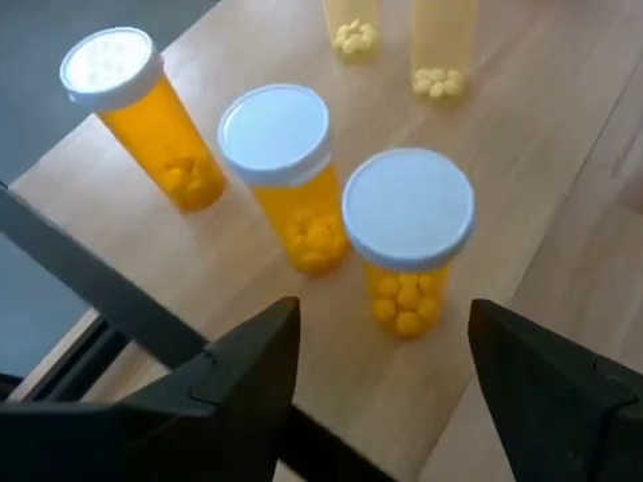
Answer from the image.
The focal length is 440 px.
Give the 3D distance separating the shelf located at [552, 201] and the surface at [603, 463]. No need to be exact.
10 centimetres

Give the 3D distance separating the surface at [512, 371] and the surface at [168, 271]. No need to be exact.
12 centimetres

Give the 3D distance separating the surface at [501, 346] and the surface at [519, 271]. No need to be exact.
5 centimetres

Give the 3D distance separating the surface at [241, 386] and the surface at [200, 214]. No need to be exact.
11 centimetres

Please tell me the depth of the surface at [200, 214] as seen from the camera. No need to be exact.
17 centimetres

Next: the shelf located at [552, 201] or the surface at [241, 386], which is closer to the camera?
the surface at [241, 386]

